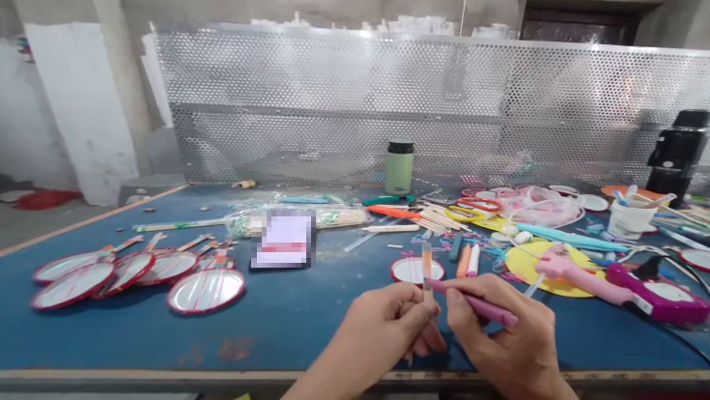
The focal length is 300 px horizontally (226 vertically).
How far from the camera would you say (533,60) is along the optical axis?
0.68m

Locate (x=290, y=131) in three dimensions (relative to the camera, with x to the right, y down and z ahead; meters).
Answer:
(-0.165, -0.242, 0.820)

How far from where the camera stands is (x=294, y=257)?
45.6cm

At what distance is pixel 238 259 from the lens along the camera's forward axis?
1.585 ft

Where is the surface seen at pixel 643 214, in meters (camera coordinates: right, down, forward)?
(0.530, 0.038, 0.477)

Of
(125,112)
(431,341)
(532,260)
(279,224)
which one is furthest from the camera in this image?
(125,112)

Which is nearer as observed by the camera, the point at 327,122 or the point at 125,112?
the point at 327,122

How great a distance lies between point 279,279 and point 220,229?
0.23 metres

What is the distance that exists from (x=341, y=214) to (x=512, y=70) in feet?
2.23

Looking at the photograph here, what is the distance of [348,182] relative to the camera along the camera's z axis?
89.6 cm

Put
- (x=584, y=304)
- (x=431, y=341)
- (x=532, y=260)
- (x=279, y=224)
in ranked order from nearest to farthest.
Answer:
(x=431, y=341)
(x=584, y=304)
(x=532, y=260)
(x=279, y=224)

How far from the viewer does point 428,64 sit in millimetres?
727

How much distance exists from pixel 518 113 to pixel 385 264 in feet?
2.27

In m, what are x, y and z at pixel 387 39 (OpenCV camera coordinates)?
(0.079, -0.530, 0.698)

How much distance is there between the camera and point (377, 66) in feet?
2.38

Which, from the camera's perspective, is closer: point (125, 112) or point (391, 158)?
point (391, 158)

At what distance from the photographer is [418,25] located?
77.08 inches

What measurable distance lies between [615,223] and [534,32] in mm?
2471

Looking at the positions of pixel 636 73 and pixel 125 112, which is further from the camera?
pixel 125 112

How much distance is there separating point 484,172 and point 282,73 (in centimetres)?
71.0

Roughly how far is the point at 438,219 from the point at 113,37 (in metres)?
2.78

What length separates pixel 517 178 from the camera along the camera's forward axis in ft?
3.08

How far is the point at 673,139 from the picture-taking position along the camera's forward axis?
61.1cm
